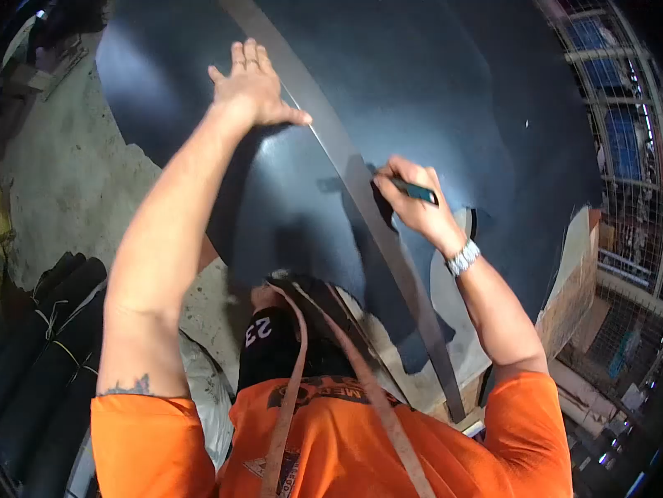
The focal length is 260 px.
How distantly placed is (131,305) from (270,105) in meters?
0.25

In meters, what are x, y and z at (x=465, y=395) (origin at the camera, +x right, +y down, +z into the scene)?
(0.478, 0.501, 0.690)

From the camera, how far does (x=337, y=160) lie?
1.206ft

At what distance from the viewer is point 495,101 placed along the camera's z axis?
404 millimetres

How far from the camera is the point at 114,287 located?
0.15 m

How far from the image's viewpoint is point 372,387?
23.6 centimetres

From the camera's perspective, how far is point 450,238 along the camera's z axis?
0.30m

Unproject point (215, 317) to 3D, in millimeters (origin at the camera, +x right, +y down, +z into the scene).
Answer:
(-623, 366, 1242)

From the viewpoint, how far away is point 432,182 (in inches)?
11.88

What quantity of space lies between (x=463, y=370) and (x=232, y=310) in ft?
3.69

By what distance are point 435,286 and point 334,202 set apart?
0.27m

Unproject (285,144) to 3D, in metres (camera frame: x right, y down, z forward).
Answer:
(-0.066, -0.154, 0.350)

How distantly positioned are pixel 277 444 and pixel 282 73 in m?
0.46

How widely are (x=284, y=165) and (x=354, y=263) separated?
0.630ft

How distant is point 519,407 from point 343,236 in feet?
1.16

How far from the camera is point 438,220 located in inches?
11.80

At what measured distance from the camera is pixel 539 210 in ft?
1.63

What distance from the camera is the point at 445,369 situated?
1.846 feet
